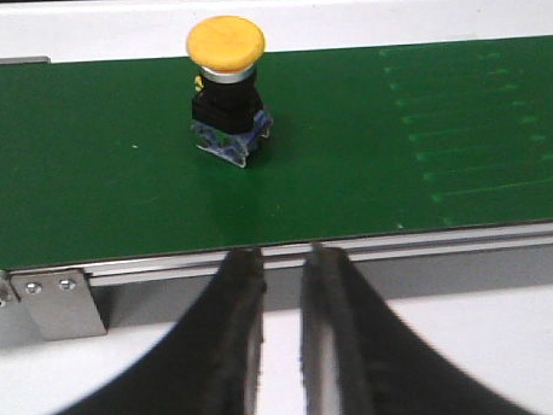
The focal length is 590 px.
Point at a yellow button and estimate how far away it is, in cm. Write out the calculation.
Pixel: (223, 44)
Edge pixels: (187, 44), (265, 44)
Apparent size = 265 - 187 = 78 px
Physical size: about 3.6 cm
Depth = focal length * physical size / apparent size = 590 * 3.6 / 78 = 27.2 cm
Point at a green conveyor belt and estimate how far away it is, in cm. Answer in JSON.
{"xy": [33, 164], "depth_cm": 32.5}
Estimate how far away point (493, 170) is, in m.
0.331
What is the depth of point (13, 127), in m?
0.342
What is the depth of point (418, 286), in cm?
35.9
